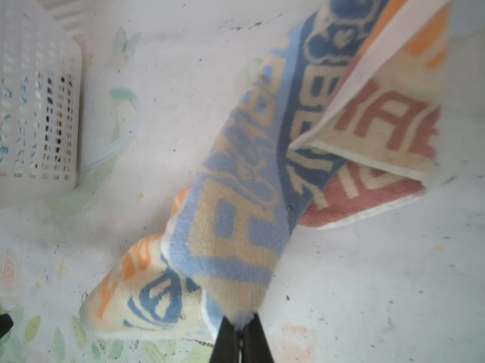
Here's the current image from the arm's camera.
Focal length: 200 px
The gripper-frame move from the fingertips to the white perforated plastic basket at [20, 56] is 9 inches left, 4 inches up and 7 inches forward.
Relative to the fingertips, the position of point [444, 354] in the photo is lower.
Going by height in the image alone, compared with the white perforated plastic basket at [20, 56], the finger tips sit lower.
